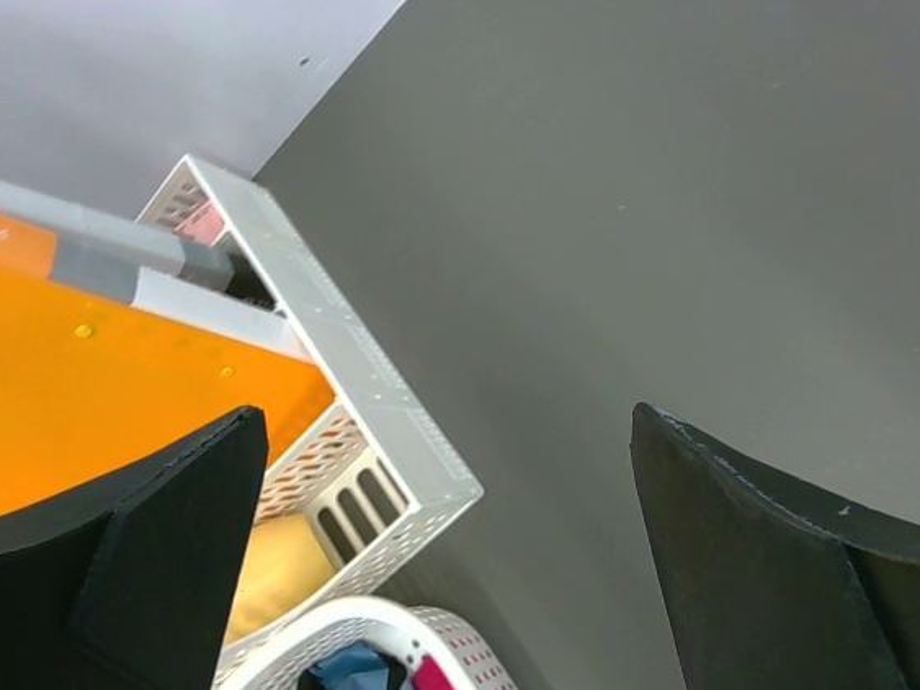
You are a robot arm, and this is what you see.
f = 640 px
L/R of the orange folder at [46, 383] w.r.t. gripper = Left.
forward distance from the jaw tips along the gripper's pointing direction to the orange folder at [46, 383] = 11.1 centimetres.
